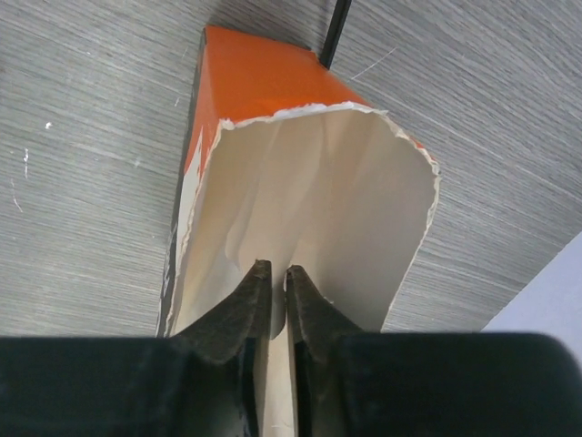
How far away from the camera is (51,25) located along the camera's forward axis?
0.549ft

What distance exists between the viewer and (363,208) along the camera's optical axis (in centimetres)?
11.7

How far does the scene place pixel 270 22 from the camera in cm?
18.5

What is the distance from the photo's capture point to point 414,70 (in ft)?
0.702

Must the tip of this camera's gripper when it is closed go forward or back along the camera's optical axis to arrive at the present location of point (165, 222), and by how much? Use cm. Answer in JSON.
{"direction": "forward", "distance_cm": 8.3}

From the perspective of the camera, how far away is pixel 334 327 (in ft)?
0.279

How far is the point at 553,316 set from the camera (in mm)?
346

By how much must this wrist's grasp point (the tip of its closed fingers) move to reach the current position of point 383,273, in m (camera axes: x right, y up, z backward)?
(0.031, 0.004, 0.038)

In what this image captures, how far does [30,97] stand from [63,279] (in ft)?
0.369

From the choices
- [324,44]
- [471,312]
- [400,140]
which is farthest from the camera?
[471,312]

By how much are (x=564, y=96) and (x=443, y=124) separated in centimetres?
8.1

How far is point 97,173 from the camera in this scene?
0.680 ft

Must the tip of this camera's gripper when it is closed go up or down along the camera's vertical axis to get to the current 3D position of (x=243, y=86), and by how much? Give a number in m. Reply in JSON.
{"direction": "up", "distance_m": 0.053}

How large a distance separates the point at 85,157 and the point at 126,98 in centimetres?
3.9

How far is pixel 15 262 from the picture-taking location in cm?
22.5

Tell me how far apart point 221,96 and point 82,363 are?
69 mm

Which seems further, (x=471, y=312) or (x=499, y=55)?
(x=471, y=312)

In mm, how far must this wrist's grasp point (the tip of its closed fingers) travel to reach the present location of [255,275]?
26

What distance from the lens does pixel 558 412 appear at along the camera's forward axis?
0.100 feet

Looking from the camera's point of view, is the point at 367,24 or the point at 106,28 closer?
the point at 106,28

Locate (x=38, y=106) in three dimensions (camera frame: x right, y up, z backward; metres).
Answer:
(-0.119, 0.053, -0.183)

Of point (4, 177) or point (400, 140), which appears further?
point (4, 177)

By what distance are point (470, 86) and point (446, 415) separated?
23.5 centimetres

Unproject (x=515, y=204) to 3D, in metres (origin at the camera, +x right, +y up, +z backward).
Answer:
(0.163, 0.010, -0.287)

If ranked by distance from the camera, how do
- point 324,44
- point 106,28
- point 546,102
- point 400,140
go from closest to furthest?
point 400,140
point 106,28
point 324,44
point 546,102

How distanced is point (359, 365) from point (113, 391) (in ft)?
0.066

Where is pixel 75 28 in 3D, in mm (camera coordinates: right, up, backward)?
(-94, 83, -170)
